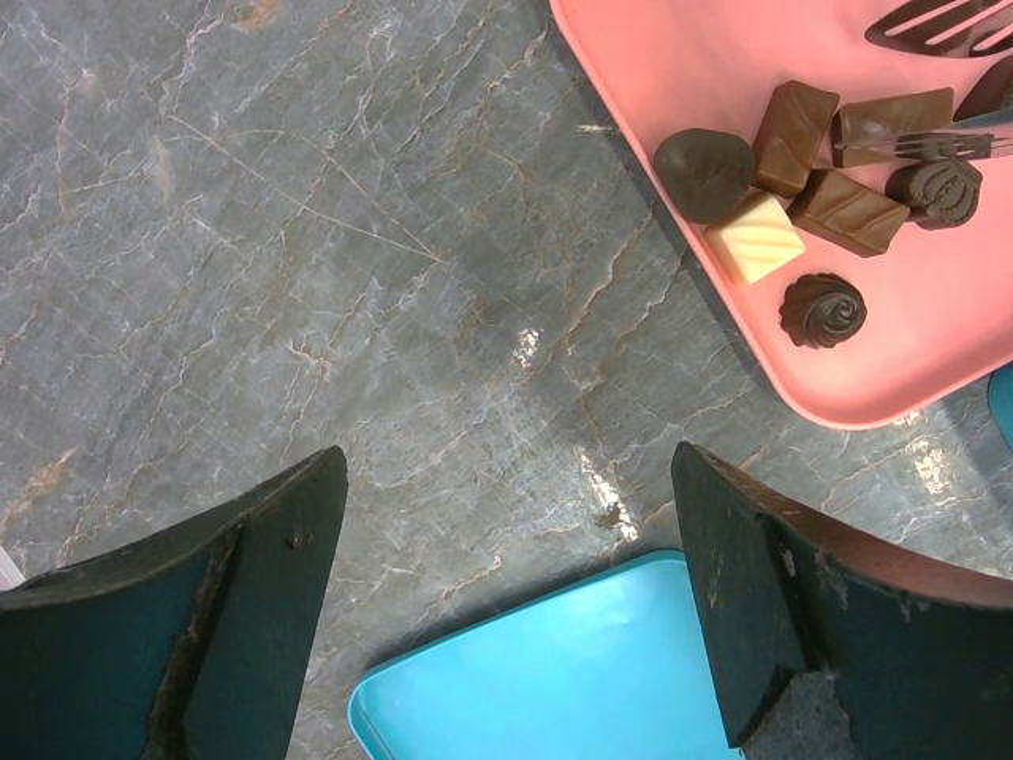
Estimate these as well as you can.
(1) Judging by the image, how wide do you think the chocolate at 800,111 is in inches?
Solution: It's about 0.8 inches across.
